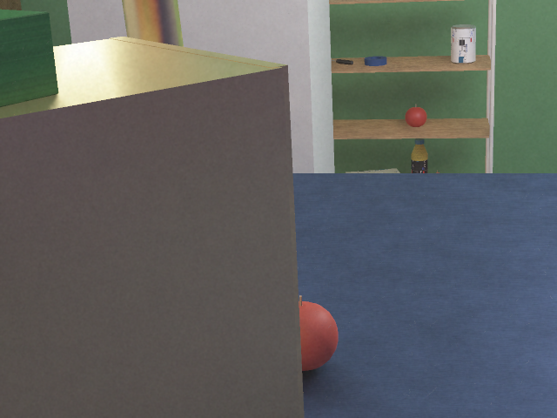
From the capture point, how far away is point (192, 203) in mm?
728

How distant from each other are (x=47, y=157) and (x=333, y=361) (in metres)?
0.42

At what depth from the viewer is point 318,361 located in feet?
3.02

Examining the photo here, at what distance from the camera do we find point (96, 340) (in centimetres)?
70.4

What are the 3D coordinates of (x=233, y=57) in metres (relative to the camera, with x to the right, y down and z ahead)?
(-0.038, -0.127, 0.805)

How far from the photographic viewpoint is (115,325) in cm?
71.1

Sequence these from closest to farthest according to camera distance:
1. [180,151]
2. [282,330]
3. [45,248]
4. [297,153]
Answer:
[45,248]
[180,151]
[282,330]
[297,153]

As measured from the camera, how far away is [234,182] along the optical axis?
748mm

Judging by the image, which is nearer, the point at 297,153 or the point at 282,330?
the point at 282,330

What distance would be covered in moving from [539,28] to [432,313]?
2342 mm

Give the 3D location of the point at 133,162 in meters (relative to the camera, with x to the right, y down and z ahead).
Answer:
(-0.104, -0.033, 0.689)

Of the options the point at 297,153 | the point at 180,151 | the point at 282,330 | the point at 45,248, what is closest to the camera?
the point at 45,248

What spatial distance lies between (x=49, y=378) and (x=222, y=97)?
9.52 inches

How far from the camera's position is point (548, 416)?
84.1 cm

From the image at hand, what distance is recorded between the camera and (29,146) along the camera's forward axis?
638mm

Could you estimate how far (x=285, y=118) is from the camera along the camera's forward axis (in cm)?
76.4

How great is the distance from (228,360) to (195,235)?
117 millimetres

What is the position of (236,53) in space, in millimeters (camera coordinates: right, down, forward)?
(-97, -358, 2207)

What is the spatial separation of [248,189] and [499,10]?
2.61 metres

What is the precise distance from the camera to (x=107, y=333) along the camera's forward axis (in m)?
0.71

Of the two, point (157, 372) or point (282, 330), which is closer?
point (157, 372)

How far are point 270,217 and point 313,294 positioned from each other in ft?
1.18

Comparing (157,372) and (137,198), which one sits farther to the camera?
(157,372)
